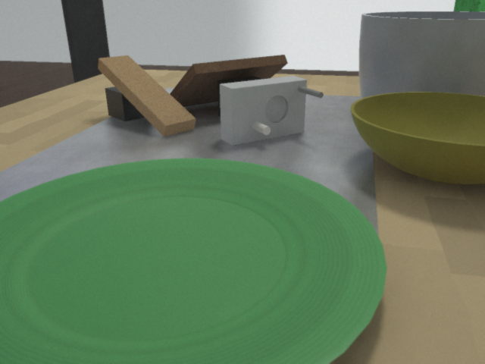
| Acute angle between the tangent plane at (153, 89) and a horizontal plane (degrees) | 22 |
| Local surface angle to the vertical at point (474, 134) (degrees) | 49 |
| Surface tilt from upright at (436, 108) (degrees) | 30 |
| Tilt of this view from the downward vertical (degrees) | 66 |
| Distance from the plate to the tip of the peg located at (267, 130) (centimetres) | 2 |
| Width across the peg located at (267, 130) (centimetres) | 1 |
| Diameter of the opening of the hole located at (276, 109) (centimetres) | 3 |
